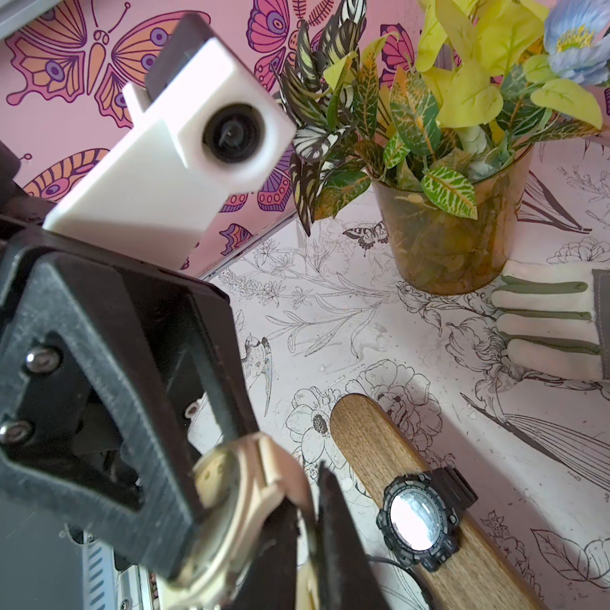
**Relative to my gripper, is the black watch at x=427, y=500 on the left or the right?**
right

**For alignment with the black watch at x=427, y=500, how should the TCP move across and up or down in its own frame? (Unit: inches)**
3.3 inches right; 5.4 inches down

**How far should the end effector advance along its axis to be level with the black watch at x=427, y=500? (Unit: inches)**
3.7 inches

